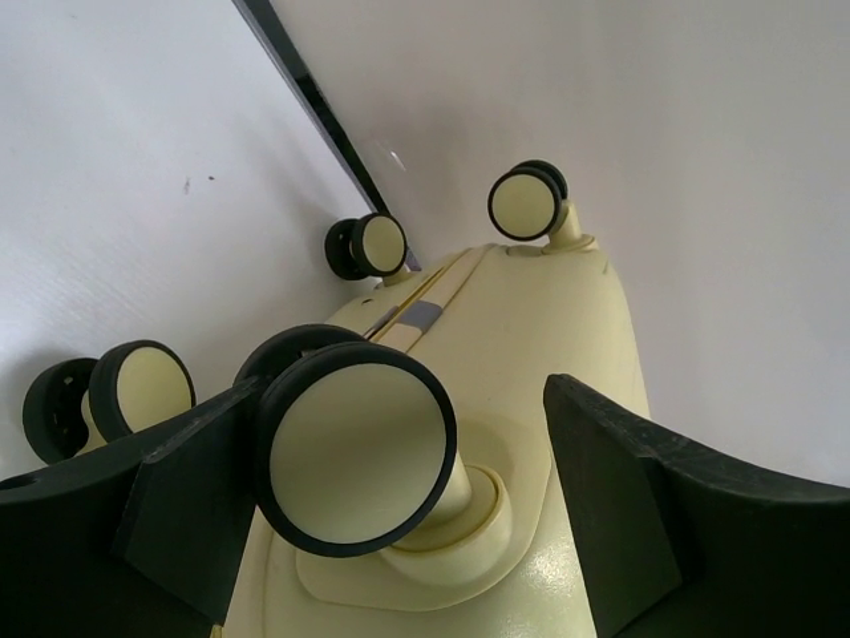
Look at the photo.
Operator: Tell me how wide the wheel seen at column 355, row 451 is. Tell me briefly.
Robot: The wheel seen at column 355, row 451: about 4.8 cm.
